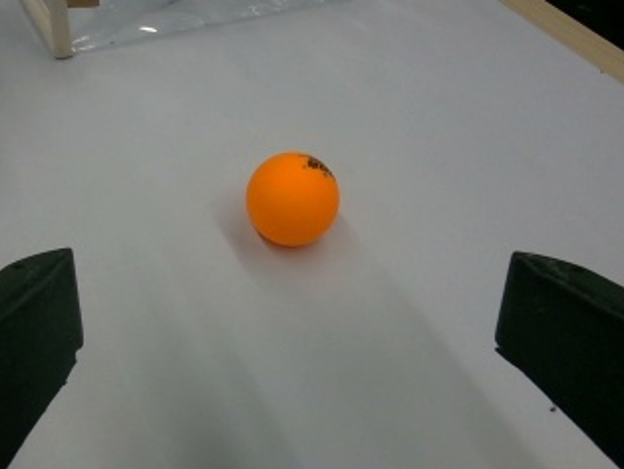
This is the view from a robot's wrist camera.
the orange ball width: 3.9 centimetres
the orange ball vs the wooden strip at x=605, y=54 farther: The wooden strip
d(the orange ball at x=291, y=189, the wooden strip at x=605, y=54): 37.5 centimetres
